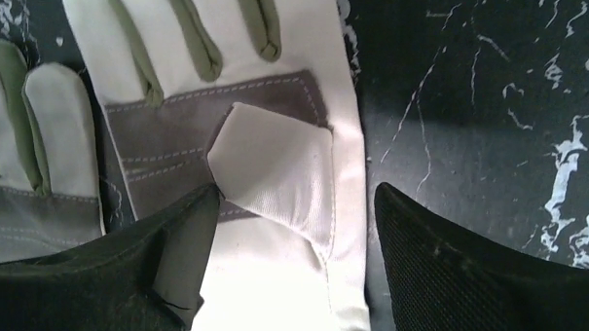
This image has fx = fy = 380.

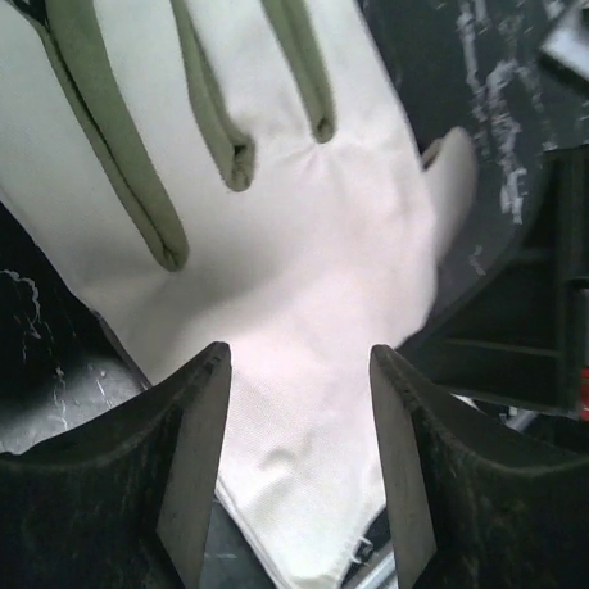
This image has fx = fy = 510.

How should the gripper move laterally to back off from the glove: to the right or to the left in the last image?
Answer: right
